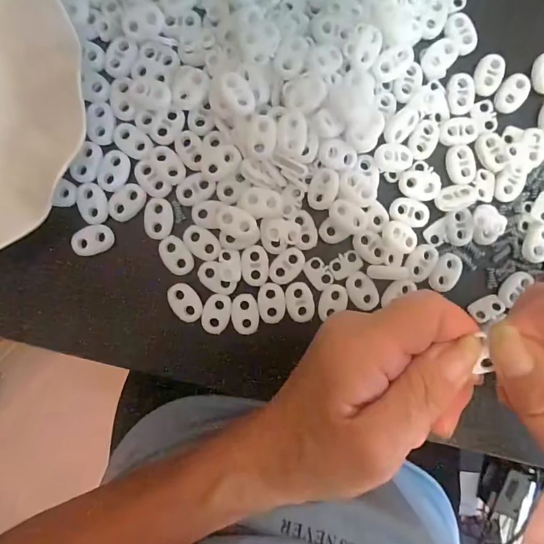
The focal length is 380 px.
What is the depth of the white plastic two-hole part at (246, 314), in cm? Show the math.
Edge pixels: (244, 293), (244, 335)
Actual span ≈ 2.3 cm
Span in the image = 335 - 293 = 42 px
Distance = focal length * actual span / span in the image = 380 * 2.3 / 42 = 20.8 cm
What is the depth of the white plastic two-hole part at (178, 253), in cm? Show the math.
Edge pixels: (163, 239), (188, 273)
Actual span ≈ 2.3 cm
Span in the image = sqrt((188 - 163)^2 + (273 - 239)^2) = 42 px
Distance = focal length * actual span / span in the image = 380 * 2.3 / 42 = 20.8 cm
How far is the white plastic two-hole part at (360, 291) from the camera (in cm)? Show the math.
Edge pixels: (352, 273), (371, 310)
Actual span ≈ 2.3 cm
Span in the image = sqrt((371 - 352)^2 + (310 - 273)^2) = 42 px
Distance = focal length * actual span / span in the image = 380 * 2.3 / 42 = 20.8 cm
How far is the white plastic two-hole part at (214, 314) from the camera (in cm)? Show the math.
Edge pixels: (216, 294), (216, 334)
Actual span ≈ 2.2 cm
Span in the image = 334 - 294 = 40 px
Distance = focal length * actual span / span in the image = 380 * 2.2 / 40 = 20.9 cm
